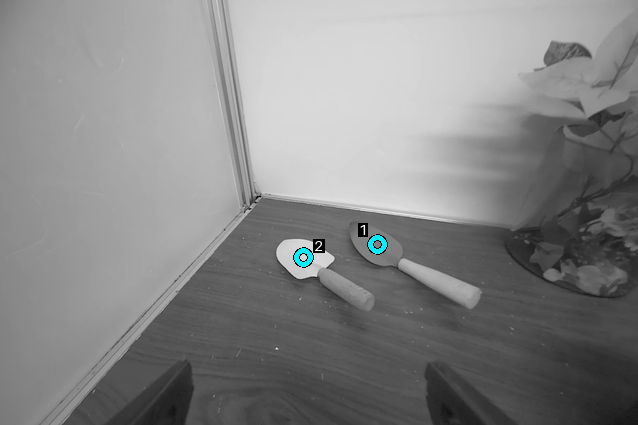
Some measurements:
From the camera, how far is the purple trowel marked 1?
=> 39.6 cm
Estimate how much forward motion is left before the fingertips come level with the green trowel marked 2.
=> 25.4 cm
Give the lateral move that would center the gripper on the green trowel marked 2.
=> 0.4 cm to the left
